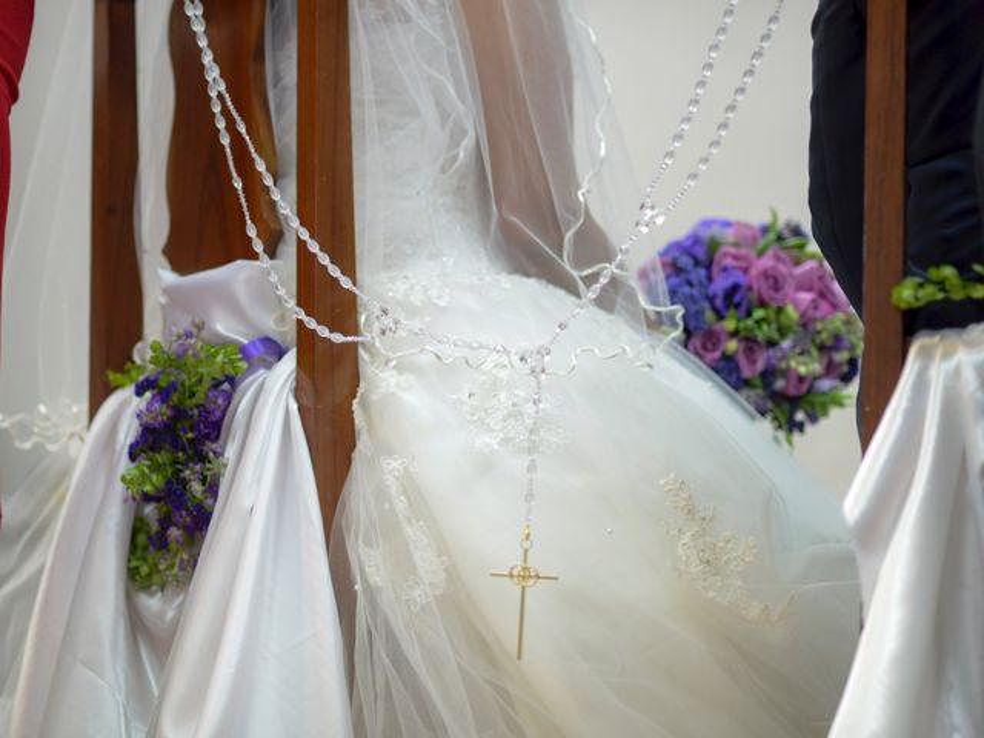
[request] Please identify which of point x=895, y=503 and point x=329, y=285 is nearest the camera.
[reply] point x=895, y=503
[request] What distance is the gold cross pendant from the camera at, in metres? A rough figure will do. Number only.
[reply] 1.9
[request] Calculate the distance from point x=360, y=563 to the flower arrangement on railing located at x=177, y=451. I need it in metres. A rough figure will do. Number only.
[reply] 0.3
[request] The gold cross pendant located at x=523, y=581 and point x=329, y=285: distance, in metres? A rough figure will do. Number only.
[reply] 0.4
